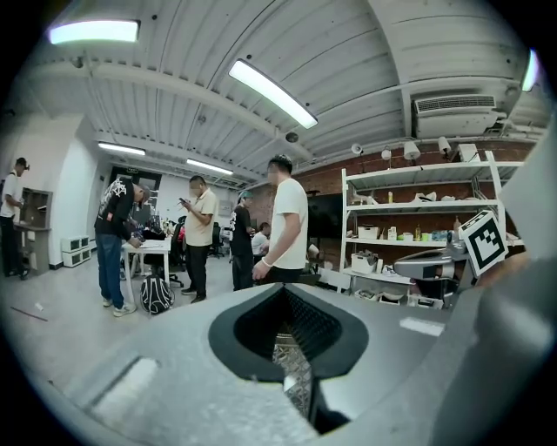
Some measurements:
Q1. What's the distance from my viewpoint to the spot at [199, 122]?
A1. 188.6cm

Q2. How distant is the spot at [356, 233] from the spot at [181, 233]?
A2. 354.4cm

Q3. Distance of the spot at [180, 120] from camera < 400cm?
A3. yes

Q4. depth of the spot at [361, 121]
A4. 169.3cm

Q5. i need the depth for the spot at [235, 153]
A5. 309.4cm

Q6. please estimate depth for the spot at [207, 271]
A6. 273.6cm

